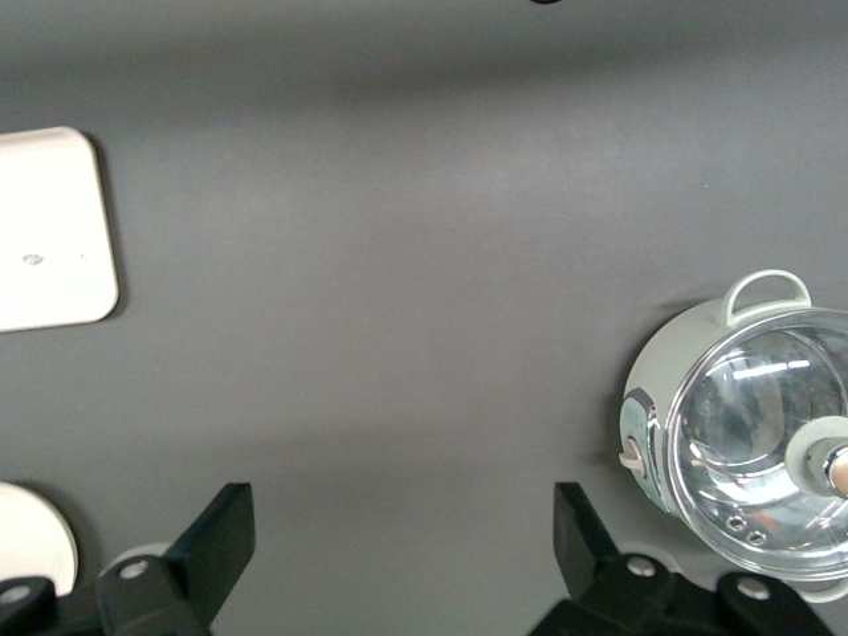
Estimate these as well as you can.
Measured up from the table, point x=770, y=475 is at 3.6 inches.
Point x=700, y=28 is 0.0 inches above the table.
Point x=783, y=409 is 3.1 inches above the table.
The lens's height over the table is 22.9 inches.
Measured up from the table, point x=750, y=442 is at 2.8 inches.
